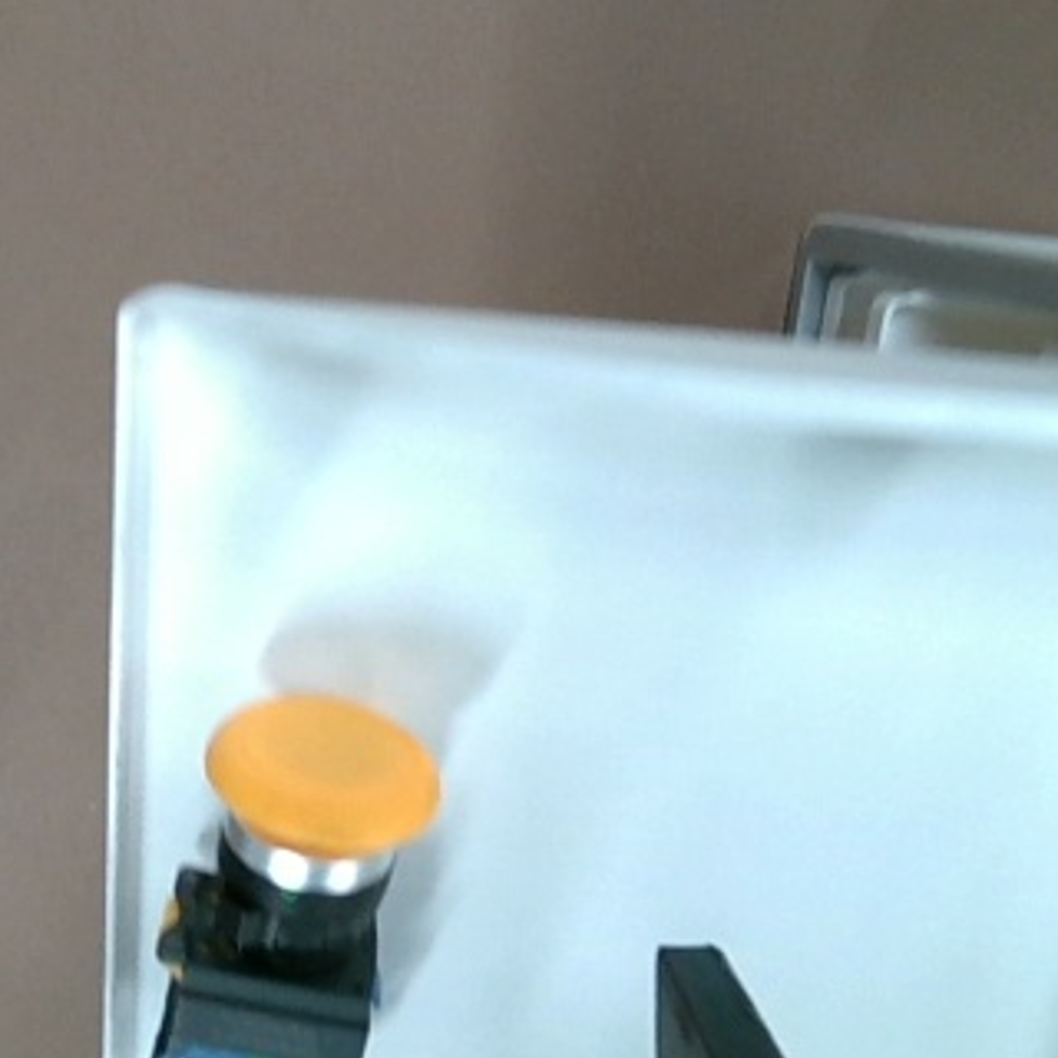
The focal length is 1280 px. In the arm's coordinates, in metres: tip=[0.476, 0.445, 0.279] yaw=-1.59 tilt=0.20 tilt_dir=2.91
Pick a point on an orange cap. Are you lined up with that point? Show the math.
Orange cap: pixel (315, 775)
Spot straight below the gripper: (305, 796)
Gap right in the image ≈ 0.001 m
Gap up in the image ≈ 0.000 m
Image right, in the arm's axes = (cos(yaw), sin(yaw)) = (cos(-1.59), sin(-1.59)) = (-0.019, -1.000)
Image up, in the arm's axes = (-sin(yaw), cos(yaw)) = (1.000, -0.019)
Move = gap right × image right + gap up × image up = 0.001 × (-0.019, -1.000) + 0.000 × (1.000, -0.019) = (0.000, -0.001) m
New position = tip + move = (0.476, 0.445) + (0.000, -0.001) = (0.476, 0.444) m
Length of the move = √(0.000² + (-0.001)²) = 0.001 m
Lined up (within 0.02 m)? 0.001 < 0.02, so yes
